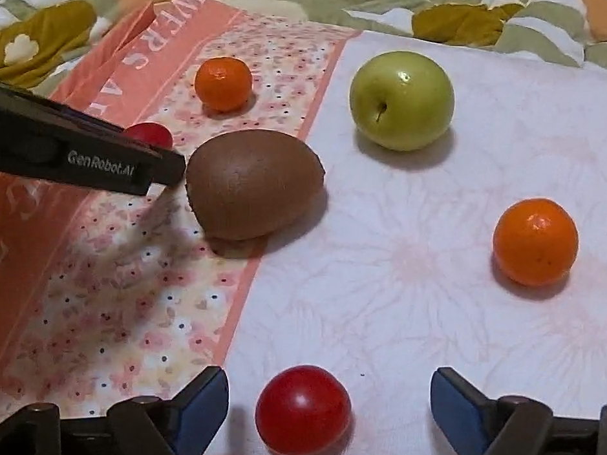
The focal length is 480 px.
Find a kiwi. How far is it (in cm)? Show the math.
Pixel: (255, 185)
Opposite edges: (190, 209), (317, 156)
Size in pixels = sqrt((317 - 190)**2 + (209 - 156)**2) = 138 px
Actual size ~ 6.2 cm
Depth = focal length * actual size / size in pixels = 480 * 6.2 / 138 = 21.6 cm
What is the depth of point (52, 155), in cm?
13.8
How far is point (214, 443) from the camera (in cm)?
17.1
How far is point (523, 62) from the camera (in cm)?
30.7
